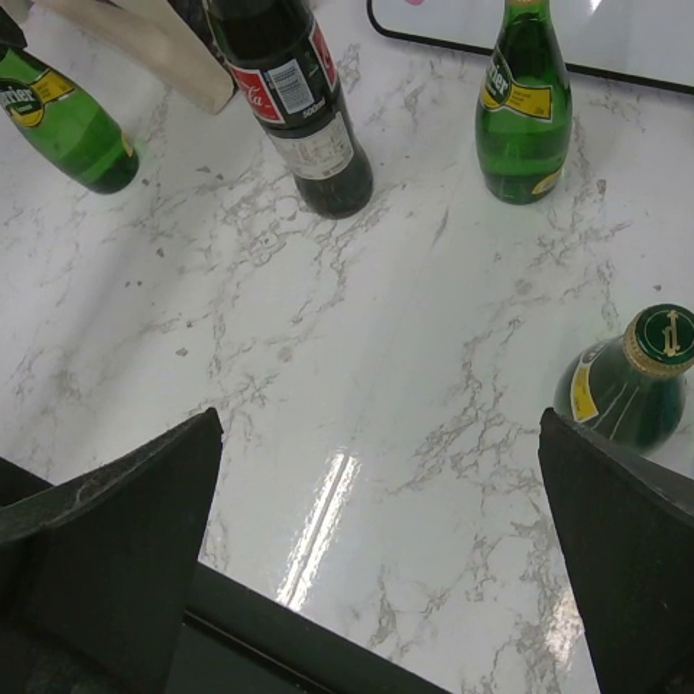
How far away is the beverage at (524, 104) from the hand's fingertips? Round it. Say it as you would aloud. twenty-nine centimetres
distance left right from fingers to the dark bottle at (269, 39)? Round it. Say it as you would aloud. left: six centimetres
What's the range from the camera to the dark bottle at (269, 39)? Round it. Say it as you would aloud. thirty-two centimetres
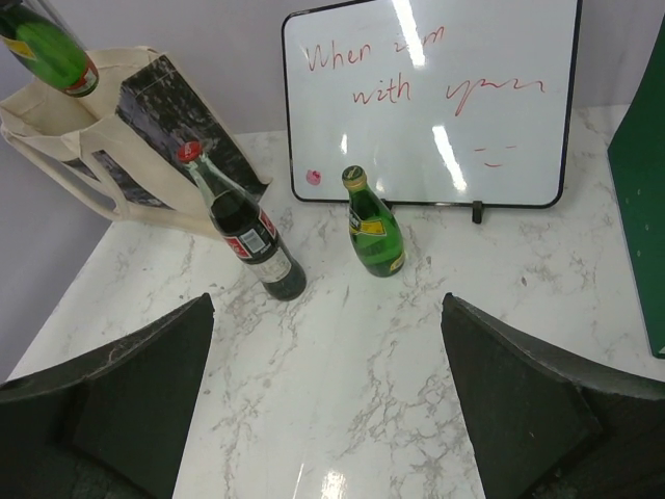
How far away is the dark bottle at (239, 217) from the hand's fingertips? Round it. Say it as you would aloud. thirty-five centimetres
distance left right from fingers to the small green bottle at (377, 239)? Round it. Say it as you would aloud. right: six centimetres
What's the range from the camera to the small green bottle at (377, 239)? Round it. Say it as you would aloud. fifty-two centimetres
